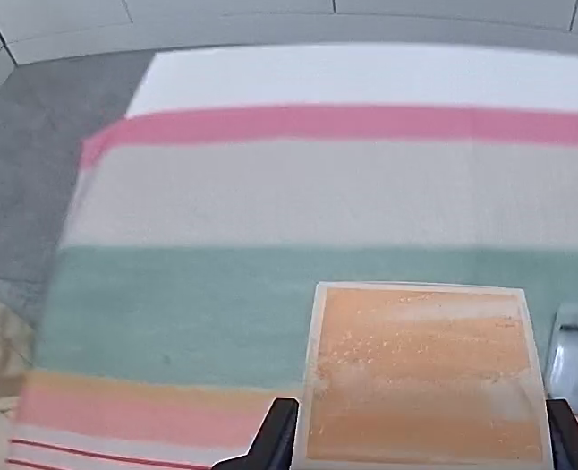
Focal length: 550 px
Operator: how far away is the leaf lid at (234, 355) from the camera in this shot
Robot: no leaf lid visible
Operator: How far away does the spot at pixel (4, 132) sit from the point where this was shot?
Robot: ~118.4 cm
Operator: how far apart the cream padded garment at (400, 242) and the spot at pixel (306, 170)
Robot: can't see any cream padded garment
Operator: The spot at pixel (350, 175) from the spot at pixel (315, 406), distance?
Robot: ~24.8 cm
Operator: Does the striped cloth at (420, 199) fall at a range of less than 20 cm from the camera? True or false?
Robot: false
